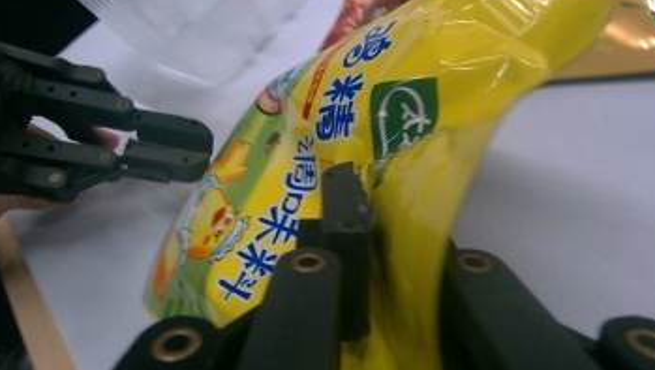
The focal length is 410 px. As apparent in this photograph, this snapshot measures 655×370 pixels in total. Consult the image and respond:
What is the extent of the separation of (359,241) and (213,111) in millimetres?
228

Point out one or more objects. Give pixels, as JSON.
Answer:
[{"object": "yellow film", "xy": [421, 183]}]

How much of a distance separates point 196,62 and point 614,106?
23.8 centimetres

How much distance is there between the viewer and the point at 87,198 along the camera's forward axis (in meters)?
0.285

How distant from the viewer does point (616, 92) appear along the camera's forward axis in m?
0.164

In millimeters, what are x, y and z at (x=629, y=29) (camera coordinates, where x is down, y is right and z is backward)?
(-66, 128, -169)

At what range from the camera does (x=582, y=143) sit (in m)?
0.159

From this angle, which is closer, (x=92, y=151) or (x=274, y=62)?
(x=92, y=151)

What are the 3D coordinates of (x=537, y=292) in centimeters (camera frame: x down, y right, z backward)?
(3.6, 7.1, -13.8)

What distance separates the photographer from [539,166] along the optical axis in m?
0.161

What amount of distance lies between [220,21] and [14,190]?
5.86 inches

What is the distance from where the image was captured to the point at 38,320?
0.237m

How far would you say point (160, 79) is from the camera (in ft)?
1.100

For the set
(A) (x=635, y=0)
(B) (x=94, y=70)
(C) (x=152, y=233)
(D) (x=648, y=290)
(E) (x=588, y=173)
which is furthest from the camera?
(C) (x=152, y=233)

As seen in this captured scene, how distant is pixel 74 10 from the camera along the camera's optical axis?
3.473 ft

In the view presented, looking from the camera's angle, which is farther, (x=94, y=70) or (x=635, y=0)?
(x=94, y=70)

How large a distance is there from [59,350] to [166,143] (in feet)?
0.408

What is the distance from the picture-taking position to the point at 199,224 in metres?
0.168
